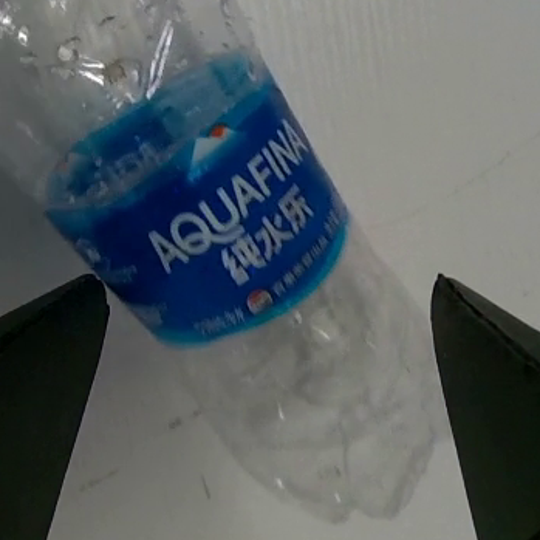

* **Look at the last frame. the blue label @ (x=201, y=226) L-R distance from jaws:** 1 centimeter to the left
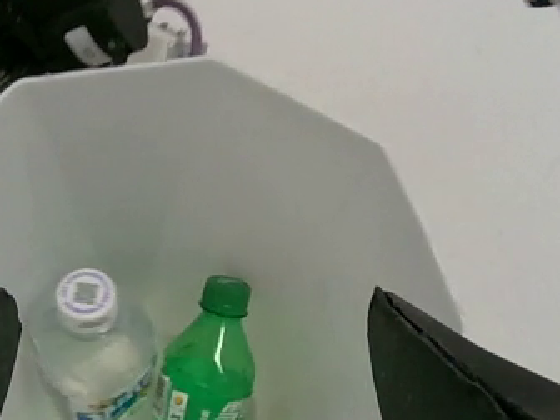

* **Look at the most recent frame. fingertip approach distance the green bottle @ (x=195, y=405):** 8 centimeters
